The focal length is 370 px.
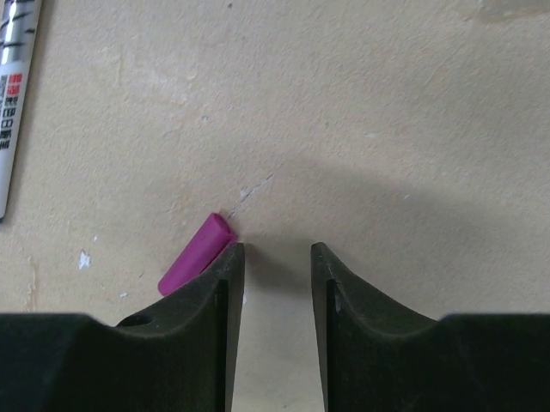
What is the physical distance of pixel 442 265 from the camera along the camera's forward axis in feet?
0.495

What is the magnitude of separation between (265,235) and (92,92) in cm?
8.7

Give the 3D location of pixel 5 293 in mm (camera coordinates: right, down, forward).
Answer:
(-125, 41, 172)

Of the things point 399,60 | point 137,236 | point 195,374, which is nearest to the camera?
point 195,374

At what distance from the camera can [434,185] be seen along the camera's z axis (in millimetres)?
142

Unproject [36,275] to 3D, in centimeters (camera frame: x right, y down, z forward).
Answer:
(-10.8, 3.2, 16.7)

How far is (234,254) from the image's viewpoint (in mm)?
126

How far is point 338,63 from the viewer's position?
132 mm

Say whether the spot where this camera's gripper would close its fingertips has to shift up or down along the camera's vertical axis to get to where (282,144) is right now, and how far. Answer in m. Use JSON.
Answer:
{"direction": "up", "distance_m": 0.041}

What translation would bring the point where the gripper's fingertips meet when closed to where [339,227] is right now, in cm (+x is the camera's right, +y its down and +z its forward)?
(2.5, -0.9, 0.0)

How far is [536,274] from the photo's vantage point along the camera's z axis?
0.489ft

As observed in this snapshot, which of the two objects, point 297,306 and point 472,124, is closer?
point 472,124

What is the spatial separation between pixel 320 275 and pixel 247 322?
0.065 m

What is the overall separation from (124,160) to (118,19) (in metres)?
0.051

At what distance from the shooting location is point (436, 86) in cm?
13.2

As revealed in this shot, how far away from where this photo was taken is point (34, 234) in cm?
16.1

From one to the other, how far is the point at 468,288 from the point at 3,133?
19.4 cm

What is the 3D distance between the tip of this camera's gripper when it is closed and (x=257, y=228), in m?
0.012

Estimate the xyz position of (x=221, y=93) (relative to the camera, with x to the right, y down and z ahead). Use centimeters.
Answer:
(-2.0, -4.2, 13.8)

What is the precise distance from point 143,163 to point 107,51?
42mm

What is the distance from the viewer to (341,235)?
0.151 metres

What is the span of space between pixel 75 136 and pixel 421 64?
0.439 feet

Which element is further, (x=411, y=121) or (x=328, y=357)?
(x=411, y=121)

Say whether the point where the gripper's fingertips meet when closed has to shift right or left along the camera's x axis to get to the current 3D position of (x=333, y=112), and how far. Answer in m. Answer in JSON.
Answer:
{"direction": "right", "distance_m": 0.021}

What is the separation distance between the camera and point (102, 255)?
0.162 m

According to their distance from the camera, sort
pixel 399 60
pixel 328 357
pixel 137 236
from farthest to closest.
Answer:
pixel 137 236
pixel 399 60
pixel 328 357

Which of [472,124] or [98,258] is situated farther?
[98,258]
